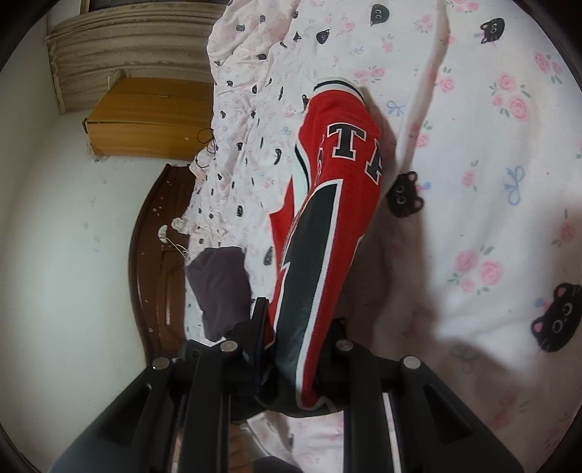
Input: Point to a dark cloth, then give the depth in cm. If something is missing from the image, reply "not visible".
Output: (x=222, y=287), 42.6 centimetres
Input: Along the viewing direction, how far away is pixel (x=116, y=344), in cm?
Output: 114.3
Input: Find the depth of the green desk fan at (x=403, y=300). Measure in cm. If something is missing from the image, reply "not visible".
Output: not visible
